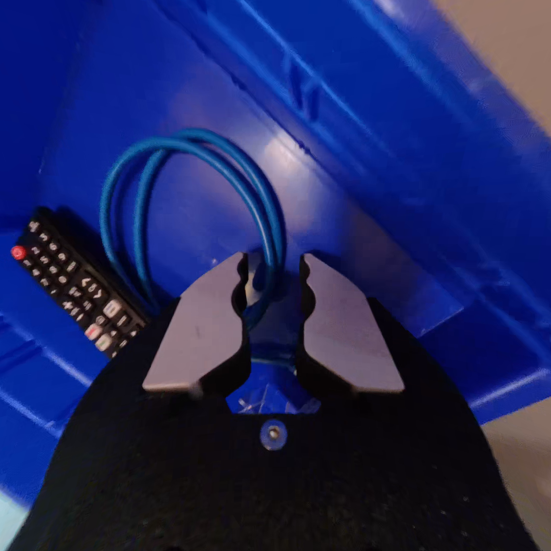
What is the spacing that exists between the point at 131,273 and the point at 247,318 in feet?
0.320

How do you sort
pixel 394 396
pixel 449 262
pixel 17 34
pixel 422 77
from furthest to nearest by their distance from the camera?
1. pixel 17 34
2. pixel 449 262
3. pixel 394 396
4. pixel 422 77

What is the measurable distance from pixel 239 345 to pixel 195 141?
12.2cm

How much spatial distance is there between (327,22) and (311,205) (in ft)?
0.317

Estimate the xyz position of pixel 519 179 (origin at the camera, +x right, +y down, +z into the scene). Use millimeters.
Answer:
(36, -14, 34)

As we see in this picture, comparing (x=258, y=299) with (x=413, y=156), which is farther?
(x=258, y=299)

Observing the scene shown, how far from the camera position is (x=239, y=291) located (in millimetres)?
99

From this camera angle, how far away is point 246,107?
123 millimetres

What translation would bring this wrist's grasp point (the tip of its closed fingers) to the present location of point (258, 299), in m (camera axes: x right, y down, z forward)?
(-0.011, 0.027, 0.019)

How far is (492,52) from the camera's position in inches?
3.96

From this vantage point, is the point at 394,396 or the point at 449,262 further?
the point at 449,262

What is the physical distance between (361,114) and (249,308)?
0.133m

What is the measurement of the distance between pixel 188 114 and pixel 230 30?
7.1 cm

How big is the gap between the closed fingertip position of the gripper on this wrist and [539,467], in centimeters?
24.7

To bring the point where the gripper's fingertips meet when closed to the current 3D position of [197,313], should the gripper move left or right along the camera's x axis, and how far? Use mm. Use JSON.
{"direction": "left", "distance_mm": 28}

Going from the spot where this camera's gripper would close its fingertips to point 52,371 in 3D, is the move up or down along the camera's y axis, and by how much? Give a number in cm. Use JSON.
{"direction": "down", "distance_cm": 7.1}

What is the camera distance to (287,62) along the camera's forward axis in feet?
0.180

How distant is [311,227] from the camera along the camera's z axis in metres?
0.139

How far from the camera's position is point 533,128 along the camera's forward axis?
0.100 ft

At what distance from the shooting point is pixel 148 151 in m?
0.142

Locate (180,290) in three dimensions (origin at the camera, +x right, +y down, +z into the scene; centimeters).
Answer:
(-7.1, 1.1, 17.2)

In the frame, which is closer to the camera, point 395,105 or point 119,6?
point 395,105

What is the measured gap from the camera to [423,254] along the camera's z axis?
0.107m

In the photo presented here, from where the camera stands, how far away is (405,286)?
140 millimetres

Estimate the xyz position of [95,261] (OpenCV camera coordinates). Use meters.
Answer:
(-0.120, -0.009, 0.154)

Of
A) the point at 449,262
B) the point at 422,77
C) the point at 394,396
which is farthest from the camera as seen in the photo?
the point at 449,262
